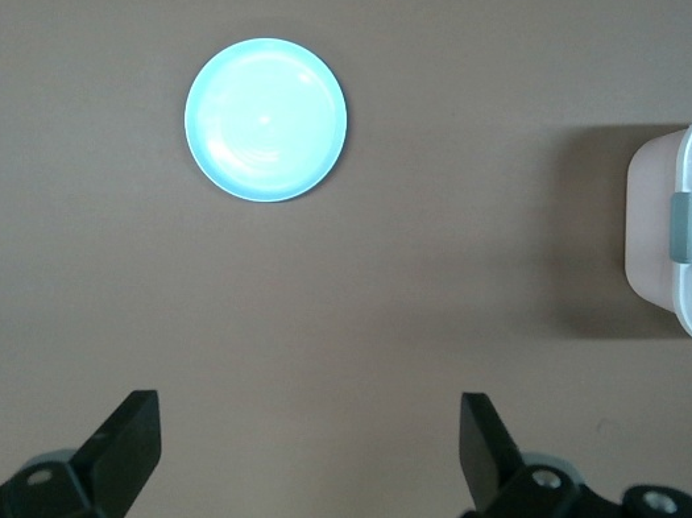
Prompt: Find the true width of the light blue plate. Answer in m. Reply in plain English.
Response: My estimate is 0.185 metres.

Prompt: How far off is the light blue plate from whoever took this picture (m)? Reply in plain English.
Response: Maybe 0.598 metres.

